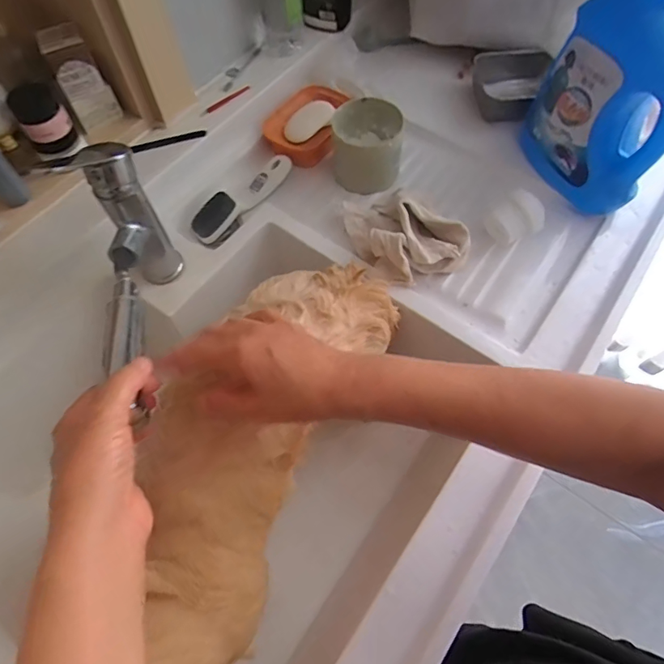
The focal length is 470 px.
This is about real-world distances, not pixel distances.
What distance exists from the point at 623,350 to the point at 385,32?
1383 mm

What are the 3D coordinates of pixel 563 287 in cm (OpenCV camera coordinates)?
(29.8, -5.7, 60.1)

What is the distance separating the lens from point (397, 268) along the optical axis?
0.562 m

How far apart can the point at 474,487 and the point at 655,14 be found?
0.503 meters

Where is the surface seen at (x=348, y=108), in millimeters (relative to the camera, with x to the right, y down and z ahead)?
(23, -304, 635)

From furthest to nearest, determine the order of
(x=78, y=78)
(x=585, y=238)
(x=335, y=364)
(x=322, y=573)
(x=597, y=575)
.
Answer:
(x=597, y=575) > (x=322, y=573) > (x=585, y=238) > (x=78, y=78) > (x=335, y=364)

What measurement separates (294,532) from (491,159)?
0.609 metres

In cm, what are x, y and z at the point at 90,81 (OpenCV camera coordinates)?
(-28.8, -29.8, 55.5)

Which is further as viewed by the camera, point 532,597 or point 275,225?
point 532,597

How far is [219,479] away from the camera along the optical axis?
0.390m

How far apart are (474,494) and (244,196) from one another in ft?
1.563

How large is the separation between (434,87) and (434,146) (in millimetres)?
114

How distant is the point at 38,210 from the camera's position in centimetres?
55.7

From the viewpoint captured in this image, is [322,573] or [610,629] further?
[610,629]

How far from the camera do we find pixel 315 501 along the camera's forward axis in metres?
0.687

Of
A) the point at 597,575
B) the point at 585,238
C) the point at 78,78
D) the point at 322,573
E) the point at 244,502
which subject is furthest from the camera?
the point at 597,575

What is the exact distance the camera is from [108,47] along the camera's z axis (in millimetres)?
536

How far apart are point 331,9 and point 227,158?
11.43 inches

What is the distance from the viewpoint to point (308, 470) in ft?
2.255

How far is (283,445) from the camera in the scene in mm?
425

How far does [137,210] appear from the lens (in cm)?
48.0

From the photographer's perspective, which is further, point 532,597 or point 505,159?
point 532,597

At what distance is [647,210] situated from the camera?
2.272 ft
